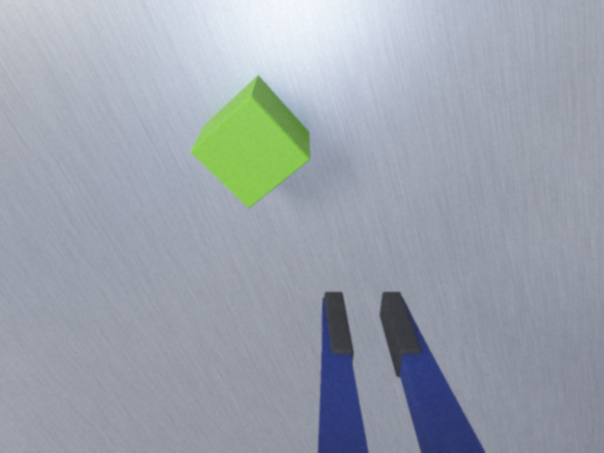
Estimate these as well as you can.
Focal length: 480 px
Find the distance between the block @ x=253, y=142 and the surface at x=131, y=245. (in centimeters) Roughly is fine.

9cm.

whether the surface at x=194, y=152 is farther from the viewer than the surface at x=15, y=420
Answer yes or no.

No.

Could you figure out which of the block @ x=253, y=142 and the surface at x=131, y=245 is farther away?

The surface at x=131, y=245.

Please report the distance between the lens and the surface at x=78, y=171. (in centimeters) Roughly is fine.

19cm.

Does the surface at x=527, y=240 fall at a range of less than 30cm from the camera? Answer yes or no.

Yes.

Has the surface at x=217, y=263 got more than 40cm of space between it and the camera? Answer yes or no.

No.

